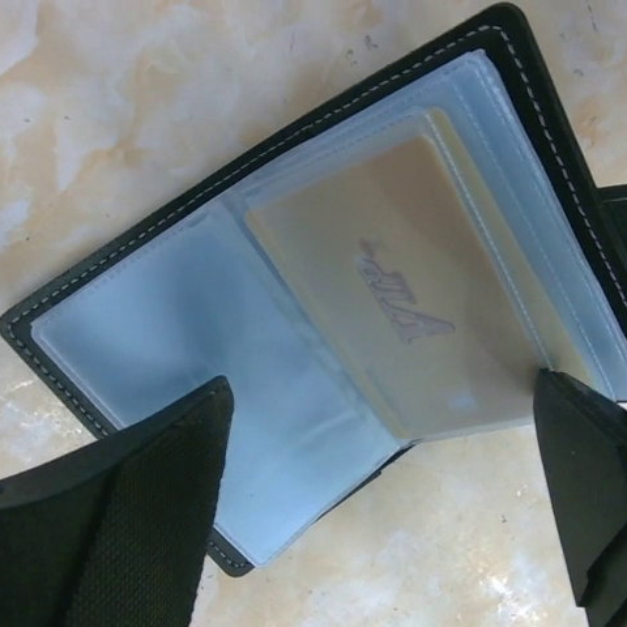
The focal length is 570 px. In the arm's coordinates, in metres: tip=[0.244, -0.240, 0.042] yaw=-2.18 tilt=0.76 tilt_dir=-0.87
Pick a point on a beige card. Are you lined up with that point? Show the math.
Beige card: pixel (369, 235)
Where the gripper would land, going straight down: (385, 379)
Gap right in the image ≈ -0.008 m
Gap up in the image ≈ 0.039 m
Image right, in the arm's axes = (cos(yaw), sin(yaw)) = (cos(-2.18), sin(-2.18)) = (-0.572, -0.820)
Image up, in the arm's axes = (-sin(yaw), cos(yaw)) = (0.820, -0.572)
Move = gap right · image right + gap up · image up = -0.008 · (-0.572, -0.820) + 0.039 · (0.820, -0.572) = (0.037, -0.016) m
Goal = tip + move = (0.244, -0.240) + (0.037, -0.016) = (0.281, -0.256) m
Distance to move = √(0.037² + (-0.016)²) = 0.040 m
Lined up (within 0.02 m)? 0.040 ≥ 0.02, so no
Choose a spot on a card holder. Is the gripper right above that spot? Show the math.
Card holder: pixel (388, 268)
Where the gripper would land, going straight down: (385, 379)
Gap right in the image ≈ -0.003 m
Gap up in the image ≈ 0.032 m
Image right, in the arm's axes = (cos(yaw), sin(yaw)) = (cos(-2.18), sin(-2.18)) = (-0.572, -0.820)
Image up, in the arm's axes = (-sin(yaw), cos(yaw)) = (0.820, -0.572)
Move = gap right · image right + gap up · image up = -0.003 · (-0.572, -0.820) + 0.032 · (0.820, -0.572) = (0.028, -0.016) m
Goal = tip + move = (0.244, -0.240) + (0.028, -0.016) = (0.272, -0.256) m
Distance to move = √(0.028² + (-0.016)²) = 0.032 m
Lined up (within 0.02 m)? 0.032 ≥ 0.02, so no
